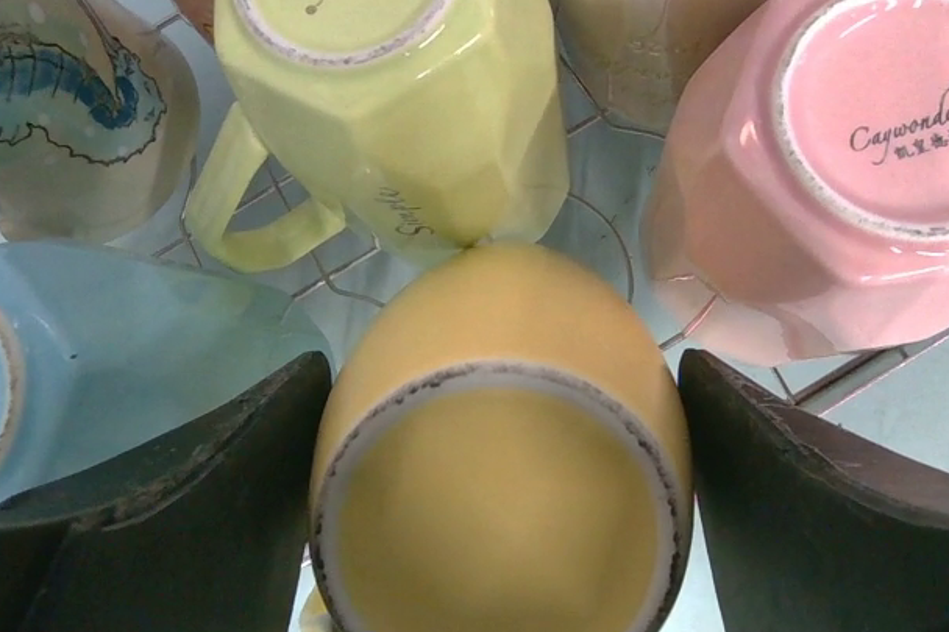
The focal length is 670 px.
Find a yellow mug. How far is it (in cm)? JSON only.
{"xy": [387, 33], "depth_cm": 12.6}
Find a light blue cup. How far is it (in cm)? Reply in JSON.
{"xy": [42, 350], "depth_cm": 12.3}
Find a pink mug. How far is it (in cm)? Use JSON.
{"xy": [887, 144], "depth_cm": 11.2}
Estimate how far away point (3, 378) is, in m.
0.121
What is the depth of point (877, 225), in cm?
10.8
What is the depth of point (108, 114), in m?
0.202
